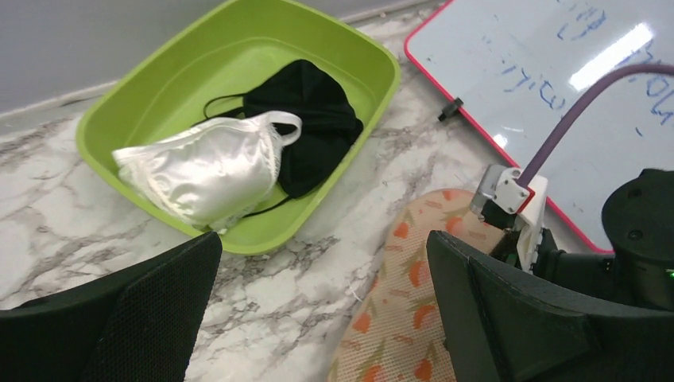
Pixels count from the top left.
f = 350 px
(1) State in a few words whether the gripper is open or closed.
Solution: It is open.
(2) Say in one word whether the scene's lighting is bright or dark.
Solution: Bright
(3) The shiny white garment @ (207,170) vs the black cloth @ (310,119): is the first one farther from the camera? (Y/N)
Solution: N
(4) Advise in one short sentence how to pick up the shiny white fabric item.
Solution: Pinch a fold of the fabric gently and lift it slowly so it doesn't snag or slip.
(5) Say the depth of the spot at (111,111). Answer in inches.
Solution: 15.6
